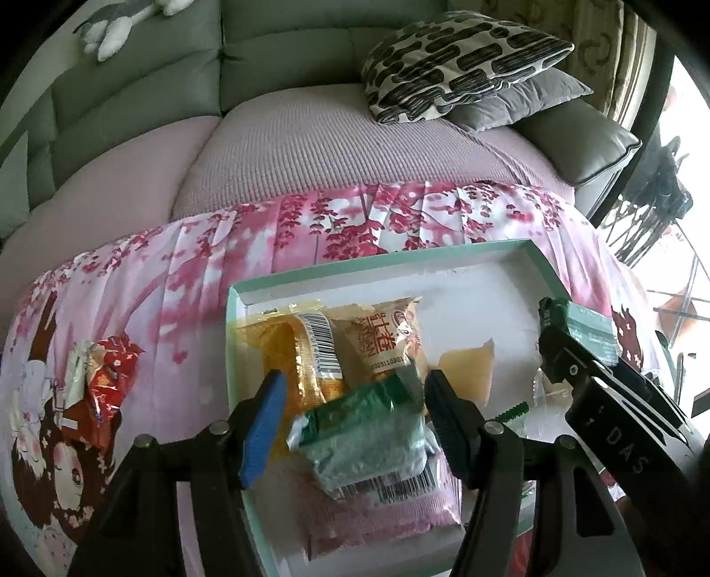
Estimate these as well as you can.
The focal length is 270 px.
the spot at pixel column 338, row 247-the spot at pixel column 488, row 314 closer to camera: the spot at pixel column 488, row 314
deeper of the spot at pixel column 225, row 398 and the spot at pixel column 353, row 473: the spot at pixel column 225, row 398
estimated depth of the spot at pixel column 120, row 270: 238 millimetres
the spot at pixel column 447, row 345 distance from viewpoint: 207 millimetres
camera range to the spot at pixel column 273, row 129: 403 millimetres
